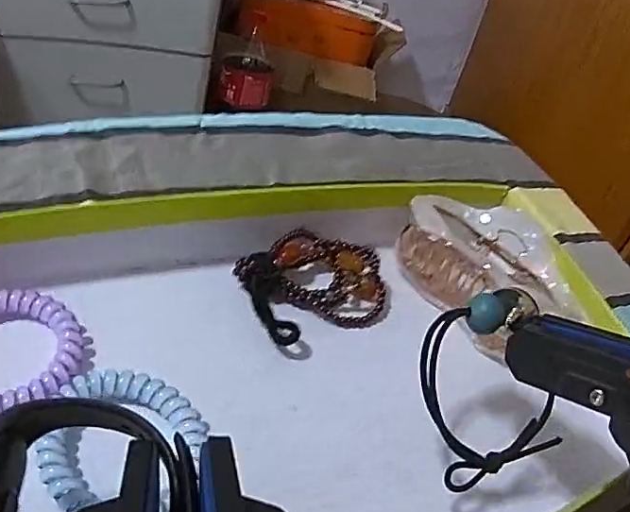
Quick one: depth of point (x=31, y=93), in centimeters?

92.0

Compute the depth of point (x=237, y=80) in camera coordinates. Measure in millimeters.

1051

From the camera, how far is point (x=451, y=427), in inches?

8.3

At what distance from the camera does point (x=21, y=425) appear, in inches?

4.4

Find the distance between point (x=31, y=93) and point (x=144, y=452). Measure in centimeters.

99.5

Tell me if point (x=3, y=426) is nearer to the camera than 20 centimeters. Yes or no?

yes

